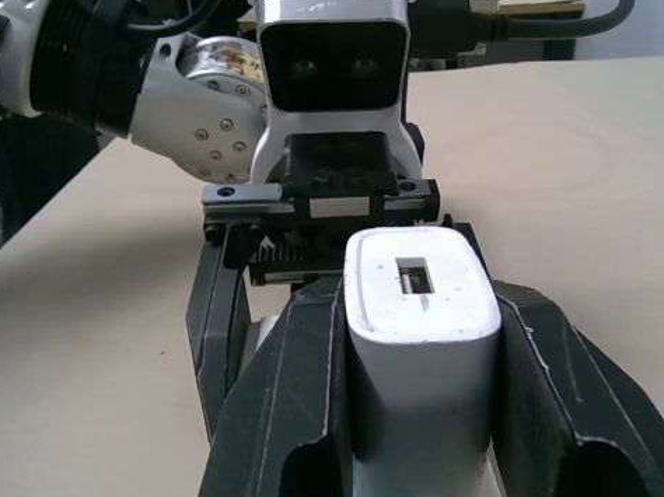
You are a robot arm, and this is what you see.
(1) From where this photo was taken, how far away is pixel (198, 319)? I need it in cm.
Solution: 14.5
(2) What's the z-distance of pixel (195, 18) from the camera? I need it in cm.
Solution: 20.8
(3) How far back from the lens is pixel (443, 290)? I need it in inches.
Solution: 3.2
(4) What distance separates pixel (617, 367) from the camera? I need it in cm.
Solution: 6.5
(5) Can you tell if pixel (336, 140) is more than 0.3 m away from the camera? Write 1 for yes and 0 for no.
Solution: 0
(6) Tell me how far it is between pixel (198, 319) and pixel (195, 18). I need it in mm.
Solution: 123
